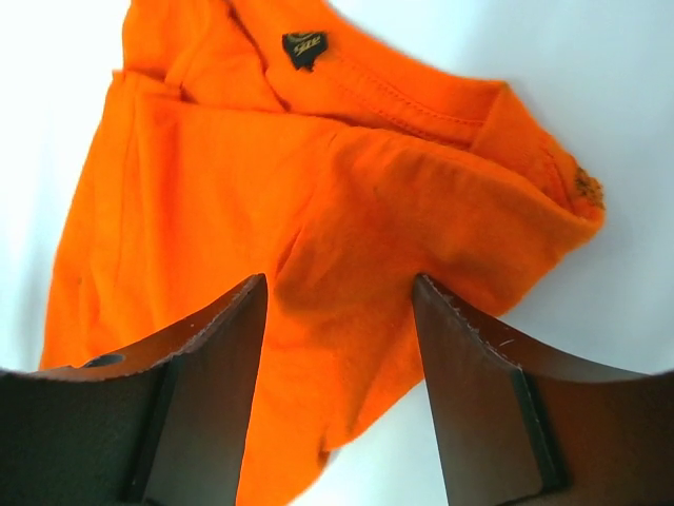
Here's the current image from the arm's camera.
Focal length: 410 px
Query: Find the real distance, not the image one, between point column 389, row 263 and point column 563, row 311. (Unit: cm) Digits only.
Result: 6.5
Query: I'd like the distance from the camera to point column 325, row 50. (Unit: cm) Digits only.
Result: 16.6
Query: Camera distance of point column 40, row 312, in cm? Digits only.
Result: 32.6
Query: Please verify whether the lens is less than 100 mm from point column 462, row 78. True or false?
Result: false
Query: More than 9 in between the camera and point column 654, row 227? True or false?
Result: false
